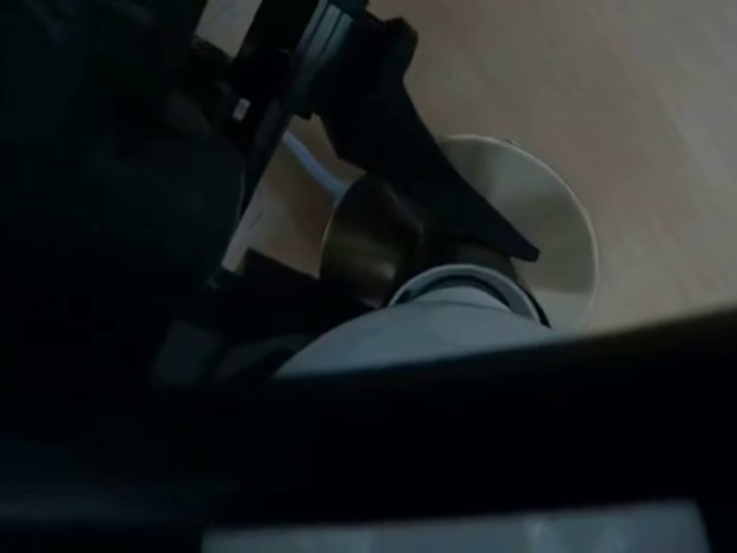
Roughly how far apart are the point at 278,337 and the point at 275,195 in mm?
86

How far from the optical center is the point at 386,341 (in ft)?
0.213

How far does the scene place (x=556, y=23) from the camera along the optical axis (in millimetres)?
162

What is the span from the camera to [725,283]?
174mm

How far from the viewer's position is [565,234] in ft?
0.578

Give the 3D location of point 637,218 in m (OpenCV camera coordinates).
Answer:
(0.094, -0.020, 0.173)

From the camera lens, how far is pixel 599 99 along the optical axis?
165 millimetres

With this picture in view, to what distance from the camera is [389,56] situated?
0.310ft

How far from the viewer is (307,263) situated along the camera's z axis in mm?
193

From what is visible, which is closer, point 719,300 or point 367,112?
point 367,112

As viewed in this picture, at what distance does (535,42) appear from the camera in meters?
0.165

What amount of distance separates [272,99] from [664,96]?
0.448 ft

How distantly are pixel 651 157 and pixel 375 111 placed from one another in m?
0.116

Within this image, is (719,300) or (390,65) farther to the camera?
(719,300)

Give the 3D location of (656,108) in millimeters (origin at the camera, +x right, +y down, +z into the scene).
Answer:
(95, -55, 163)

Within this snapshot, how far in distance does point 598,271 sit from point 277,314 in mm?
121

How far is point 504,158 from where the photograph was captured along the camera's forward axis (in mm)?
174

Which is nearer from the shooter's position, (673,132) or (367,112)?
(367,112)

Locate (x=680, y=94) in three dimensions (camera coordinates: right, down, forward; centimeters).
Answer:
(10.1, -5.9, 16.1)

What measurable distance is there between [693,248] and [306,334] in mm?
140

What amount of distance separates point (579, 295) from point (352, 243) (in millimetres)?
87
